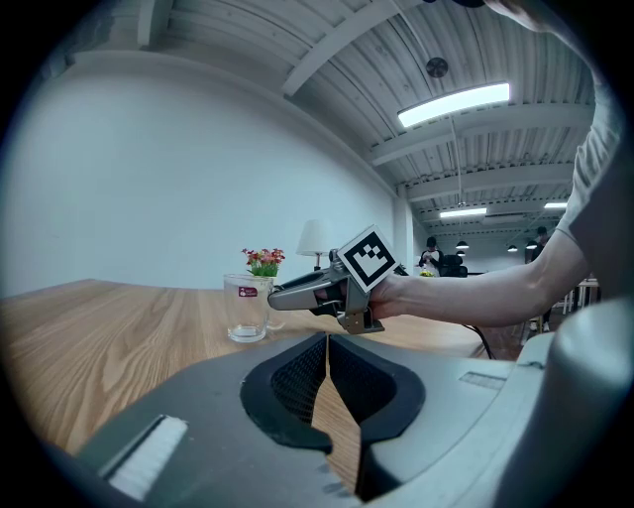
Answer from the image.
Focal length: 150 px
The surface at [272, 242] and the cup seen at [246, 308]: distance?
42.7 inches.
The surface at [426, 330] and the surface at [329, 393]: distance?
10.0 inches.
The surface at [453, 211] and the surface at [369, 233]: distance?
191.3 inches.
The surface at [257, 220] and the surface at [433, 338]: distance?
48.7 inches.
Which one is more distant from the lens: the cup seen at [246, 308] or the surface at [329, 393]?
The cup seen at [246, 308].
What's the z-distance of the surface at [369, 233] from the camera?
7.4 inches.
